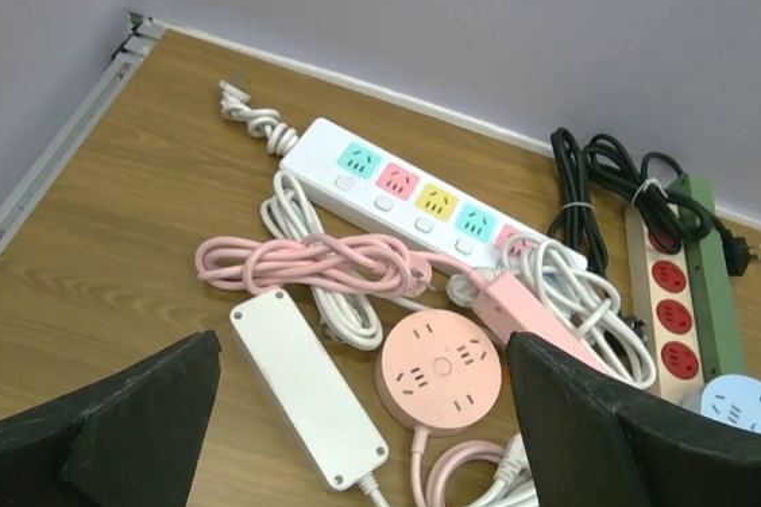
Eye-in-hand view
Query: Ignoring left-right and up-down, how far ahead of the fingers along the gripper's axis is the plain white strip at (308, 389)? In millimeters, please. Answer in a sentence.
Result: The remaining forward travel before the fingers are even with the plain white strip at (308, 389) is 103mm.
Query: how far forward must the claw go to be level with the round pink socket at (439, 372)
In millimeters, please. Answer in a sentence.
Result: The approach-axis offset between the TCP and the round pink socket at (439, 372) is 127mm.
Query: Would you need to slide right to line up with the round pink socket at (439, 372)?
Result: yes
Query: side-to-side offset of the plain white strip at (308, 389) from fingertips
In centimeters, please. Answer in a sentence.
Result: The left/right gap between the gripper fingers and the plain white strip at (308, 389) measures 5.0cm left.
